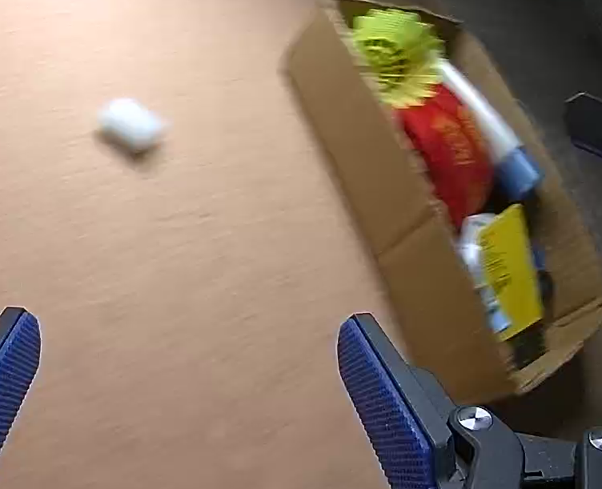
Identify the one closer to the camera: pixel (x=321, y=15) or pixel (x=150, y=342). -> pixel (x=150, y=342)
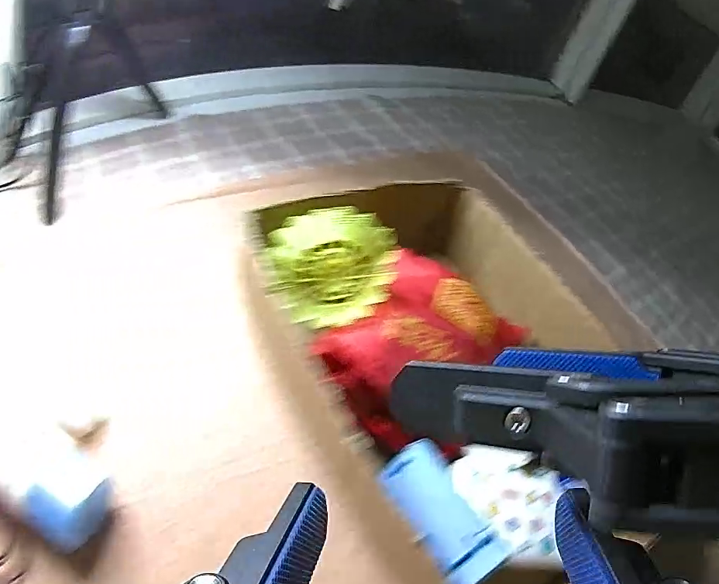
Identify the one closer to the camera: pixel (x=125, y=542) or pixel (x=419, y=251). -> pixel (x=125, y=542)
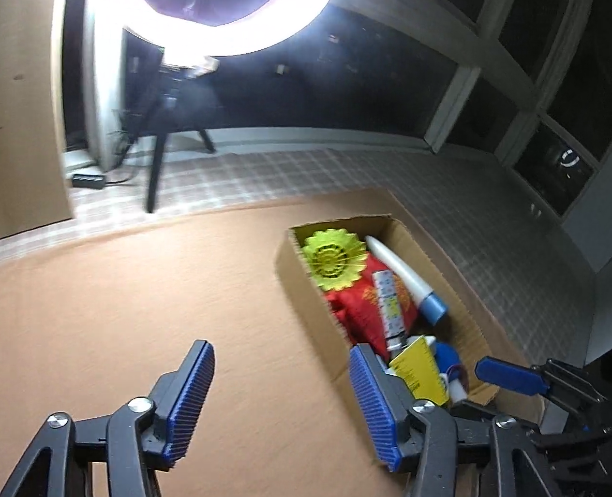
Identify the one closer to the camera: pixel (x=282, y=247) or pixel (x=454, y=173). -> pixel (x=282, y=247)
